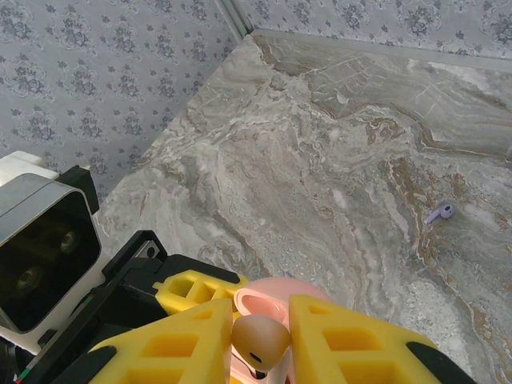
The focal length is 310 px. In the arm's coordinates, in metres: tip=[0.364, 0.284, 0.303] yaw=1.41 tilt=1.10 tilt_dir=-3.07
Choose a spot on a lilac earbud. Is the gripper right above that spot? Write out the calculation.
Lilac earbud: at (441, 212)
Going straight down, the gripper lands at: (260, 310)
Error right in the picture ≈ 0.100 m
Error up in the picture ≈ 0.153 m
Picture right, in the arm's axes = (cos(yaw), sin(yaw)) = (cos(1.41), sin(1.41)) = (0.160, 0.987)
Picture up, in the arm's axes = (-sin(yaw), cos(yaw)) = (-0.987, 0.160)
Move = error right · picture right + error up · picture up = 0.100 · (0.160, 0.987) + 0.153 · (-0.987, 0.160) = (-0.135, 0.123) m
New position = tip + move = (0.364, 0.284) + (-0.135, 0.123) = (0.229, 0.407) m
Length of the move = √((-0.135)² + 0.123²) = 0.183 m
Lined up (within 0.02 m)? 0.183 ≥ 0.02, so no
